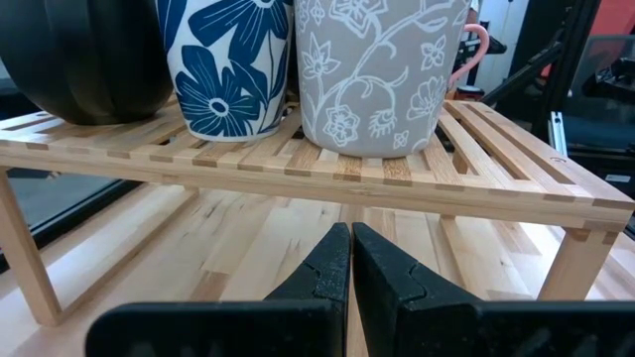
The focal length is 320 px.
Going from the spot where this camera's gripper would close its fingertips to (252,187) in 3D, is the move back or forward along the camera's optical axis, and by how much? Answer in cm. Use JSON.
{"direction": "forward", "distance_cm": 8.3}

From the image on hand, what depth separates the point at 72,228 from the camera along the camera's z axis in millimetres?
416

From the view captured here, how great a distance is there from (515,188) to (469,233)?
303 mm

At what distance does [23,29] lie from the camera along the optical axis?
0.609 ft

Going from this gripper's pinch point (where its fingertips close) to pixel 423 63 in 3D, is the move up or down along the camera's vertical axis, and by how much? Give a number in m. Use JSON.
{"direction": "up", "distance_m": 0.083}

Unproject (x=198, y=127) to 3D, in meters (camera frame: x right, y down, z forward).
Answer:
(-0.083, -0.037, 0.220)

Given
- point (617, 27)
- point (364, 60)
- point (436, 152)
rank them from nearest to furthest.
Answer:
point (364, 60)
point (436, 152)
point (617, 27)

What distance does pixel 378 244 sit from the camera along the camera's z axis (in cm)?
8.7

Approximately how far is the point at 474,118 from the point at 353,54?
7.35 inches

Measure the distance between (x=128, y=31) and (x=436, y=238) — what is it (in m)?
0.407

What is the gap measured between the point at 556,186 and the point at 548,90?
26.38 inches

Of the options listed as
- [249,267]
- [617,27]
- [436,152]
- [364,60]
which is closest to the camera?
[364,60]

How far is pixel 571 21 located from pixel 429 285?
0.832m

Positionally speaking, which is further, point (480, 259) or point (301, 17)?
point (480, 259)

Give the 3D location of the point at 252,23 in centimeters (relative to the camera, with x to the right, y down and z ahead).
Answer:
(-3.9, -9.1, 18.4)

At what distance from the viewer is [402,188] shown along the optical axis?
0.593ft

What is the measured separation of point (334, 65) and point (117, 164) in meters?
0.145

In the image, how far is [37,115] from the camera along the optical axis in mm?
252

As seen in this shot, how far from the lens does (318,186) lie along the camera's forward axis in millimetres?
186

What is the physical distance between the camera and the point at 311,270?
7.1cm

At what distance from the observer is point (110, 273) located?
343mm

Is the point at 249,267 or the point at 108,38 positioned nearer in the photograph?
the point at 108,38

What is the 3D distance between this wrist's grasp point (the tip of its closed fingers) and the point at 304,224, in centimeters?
35.3

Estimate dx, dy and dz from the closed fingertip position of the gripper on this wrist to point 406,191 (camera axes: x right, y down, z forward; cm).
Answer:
(3.8, -1.3, 7.2)

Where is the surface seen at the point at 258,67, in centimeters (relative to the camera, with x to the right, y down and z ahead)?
(-3.9, -7.1, 20.0)

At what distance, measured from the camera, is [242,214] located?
47.5cm
